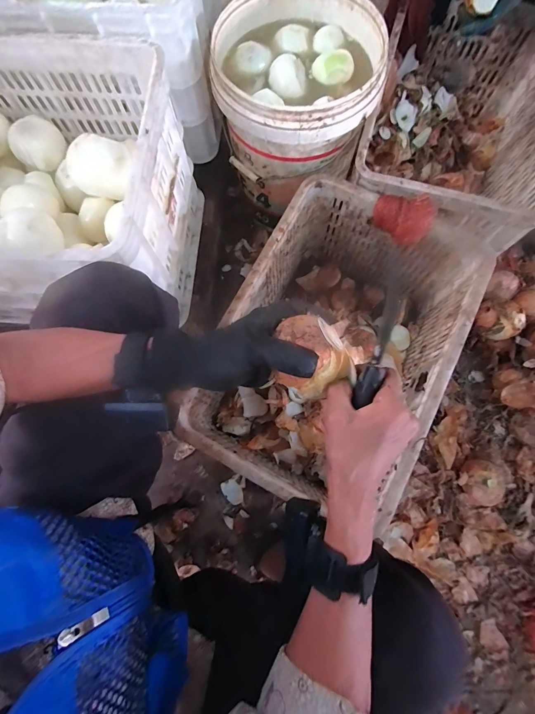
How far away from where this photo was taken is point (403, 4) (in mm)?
650

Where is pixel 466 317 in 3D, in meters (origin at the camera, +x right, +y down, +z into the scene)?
(0.322, -0.064, 0.517)

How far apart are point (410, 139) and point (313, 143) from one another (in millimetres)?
330

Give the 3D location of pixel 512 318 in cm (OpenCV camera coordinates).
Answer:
(49.5, -7.7, 64.8)

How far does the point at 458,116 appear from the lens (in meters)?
0.782

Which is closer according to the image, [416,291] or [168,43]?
[168,43]

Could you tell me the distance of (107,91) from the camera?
1.707 feet

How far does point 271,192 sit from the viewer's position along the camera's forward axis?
0.701 metres

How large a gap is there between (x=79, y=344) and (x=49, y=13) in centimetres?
56.2

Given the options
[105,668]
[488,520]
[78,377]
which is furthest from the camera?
[488,520]

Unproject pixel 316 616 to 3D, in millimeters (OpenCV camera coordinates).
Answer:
(39, 209, 258)

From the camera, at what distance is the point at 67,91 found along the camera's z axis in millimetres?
521

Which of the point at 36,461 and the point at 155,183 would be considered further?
the point at 155,183

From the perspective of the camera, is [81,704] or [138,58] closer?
[81,704]

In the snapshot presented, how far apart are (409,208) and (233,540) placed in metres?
0.737

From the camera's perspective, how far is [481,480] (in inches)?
25.13

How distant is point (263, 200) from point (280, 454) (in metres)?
0.574

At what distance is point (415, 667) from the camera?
286mm

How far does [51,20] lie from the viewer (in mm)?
490

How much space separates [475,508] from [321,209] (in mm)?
697

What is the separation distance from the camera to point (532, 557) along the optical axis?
2.078ft

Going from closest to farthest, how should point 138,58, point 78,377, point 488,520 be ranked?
point 78,377, point 138,58, point 488,520

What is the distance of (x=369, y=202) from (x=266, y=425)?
483 millimetres
